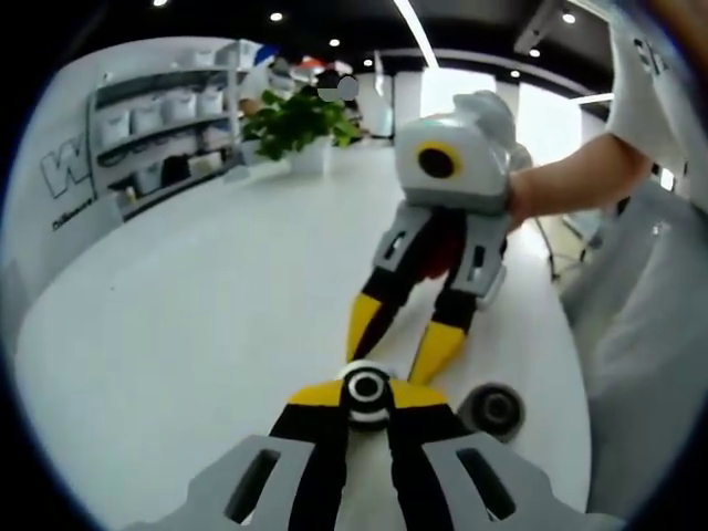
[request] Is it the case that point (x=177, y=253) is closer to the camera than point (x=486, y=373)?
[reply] no
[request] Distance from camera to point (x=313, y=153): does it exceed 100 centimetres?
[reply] no
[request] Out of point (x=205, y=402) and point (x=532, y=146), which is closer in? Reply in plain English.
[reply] In the depth comparison of point (x=205, y=402) and point (x=532, y=146), the closer one is point (x=205, y=402).
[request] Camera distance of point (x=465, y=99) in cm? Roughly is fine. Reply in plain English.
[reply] The distance from the camera to point (x=465, y=99) is 11 centimetres.
